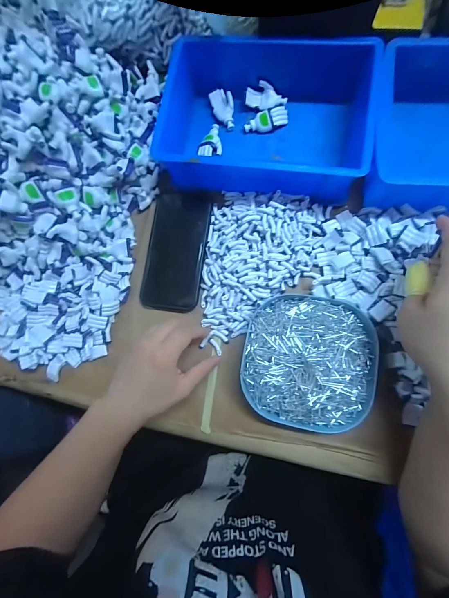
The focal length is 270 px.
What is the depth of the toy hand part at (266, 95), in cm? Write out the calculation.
Opposite edges: (245, 99), (287, 99)
Physical size ≈ 5.9 cm
Size in pixels = 287 − 245 = 42 px
Depth = focal length × physical size ÷ size in pixels = 270 × 5.9 ÷ 42 = 37.9 cm
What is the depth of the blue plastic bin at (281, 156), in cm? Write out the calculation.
Opposite edges: (154, 127), (374, 125)
Physical size ≈ 27.8 cm
Size in pixels = √((374 − 154)² + (127 − 125)²) = 220 px
Depth = focal length × physical size ÷ size in pixels = 270 × 27.8 ÷ 220 = 34.1 cm
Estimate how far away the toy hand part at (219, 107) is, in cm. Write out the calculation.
Opposite edges: (217, 89), (230, 130)
Physical size ≈ 6.0 cm
Size in pixels = √((230 − 217)² + (130 − 89)²) = 43 px
Depth = focal length × physical size ÷ size in pixels = 270 × 6.0 ÷ 43 = 37.7 cm
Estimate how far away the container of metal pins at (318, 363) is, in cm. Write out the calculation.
Opposite edges: (310, 295), (310, 432)
Physical size ≈ 15.3 cm
Size in pixels = 432 − 295 = 137 px
Depth = focal length × physical size ÷ size in pixels = 270 × 15.3 ÷ 137 = 30.2 cm
